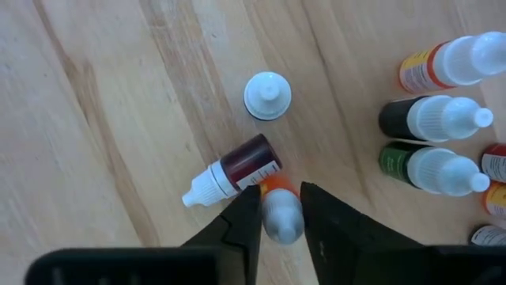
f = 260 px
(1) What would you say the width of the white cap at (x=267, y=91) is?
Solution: 1.7 cm
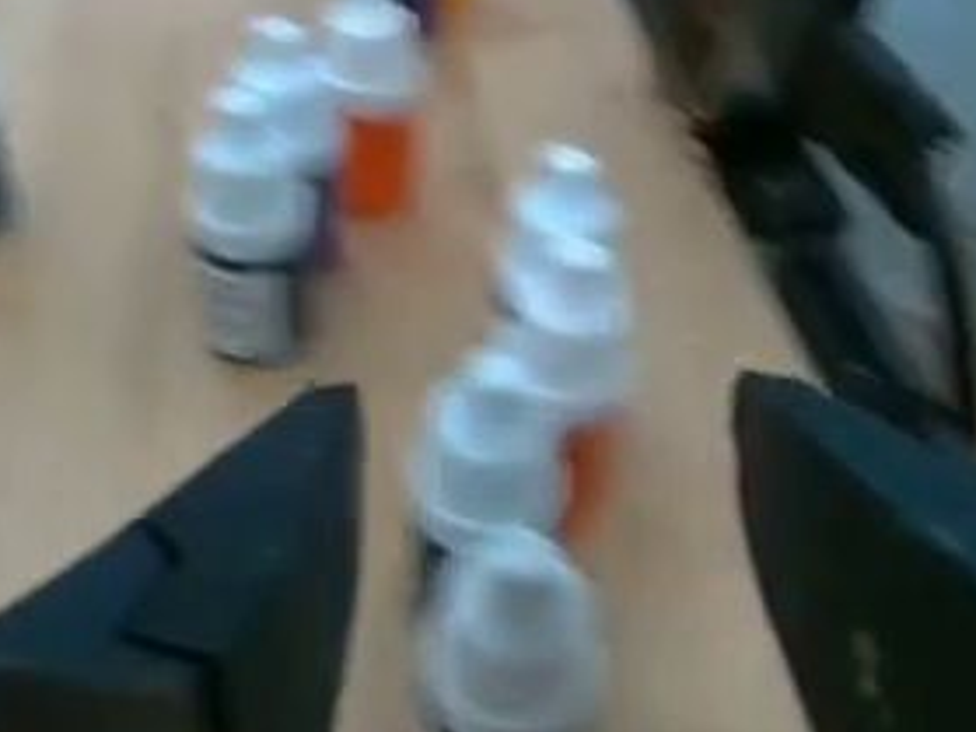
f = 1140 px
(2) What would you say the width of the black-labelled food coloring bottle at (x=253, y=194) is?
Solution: 1.9 cm
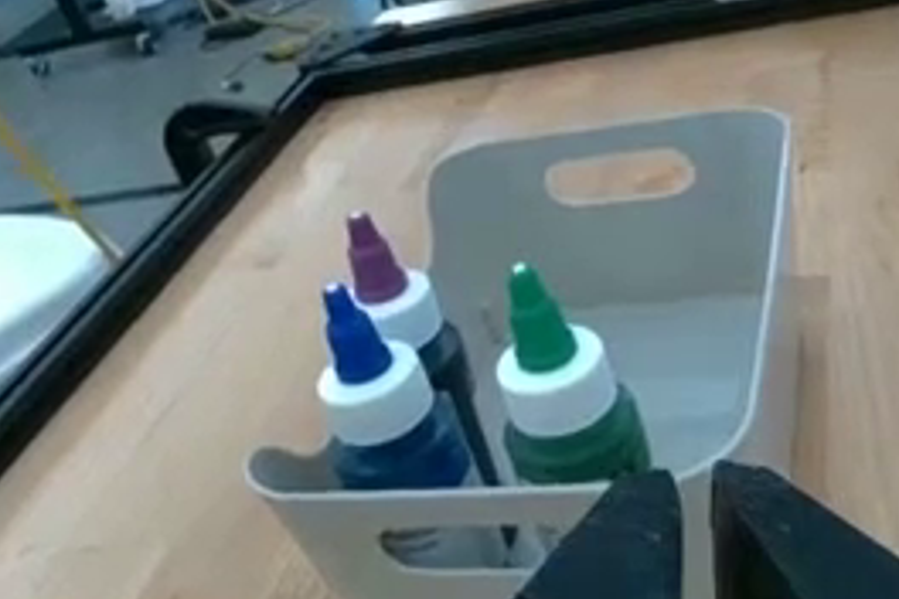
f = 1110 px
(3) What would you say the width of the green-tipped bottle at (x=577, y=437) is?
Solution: 2.7 cm
